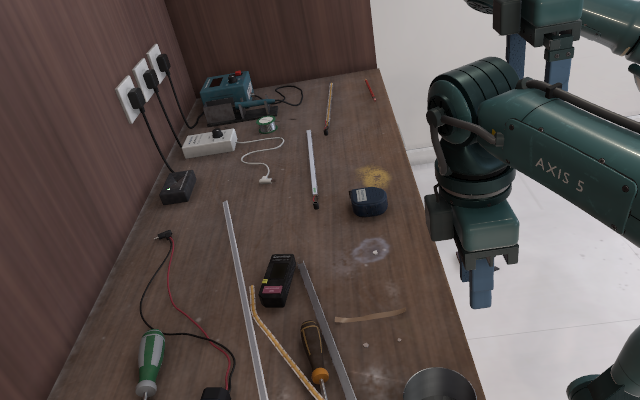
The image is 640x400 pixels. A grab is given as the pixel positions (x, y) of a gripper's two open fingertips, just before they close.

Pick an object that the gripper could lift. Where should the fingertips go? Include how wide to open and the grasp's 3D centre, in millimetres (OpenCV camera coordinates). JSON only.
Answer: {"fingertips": [[158, 198], [196, 193]], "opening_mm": 87, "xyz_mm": [-319, -9, 1106]}

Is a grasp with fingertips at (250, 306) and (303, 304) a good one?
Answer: No

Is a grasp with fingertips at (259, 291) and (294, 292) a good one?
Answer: Yes

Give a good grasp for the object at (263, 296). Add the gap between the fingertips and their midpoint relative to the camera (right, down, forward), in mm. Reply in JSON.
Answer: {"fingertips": [[254, 286], [305, 280]], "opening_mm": 86, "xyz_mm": [-67, 138, 816]}

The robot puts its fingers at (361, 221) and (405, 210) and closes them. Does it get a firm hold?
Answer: No

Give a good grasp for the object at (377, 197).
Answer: [[347, 209], [392, 203]]

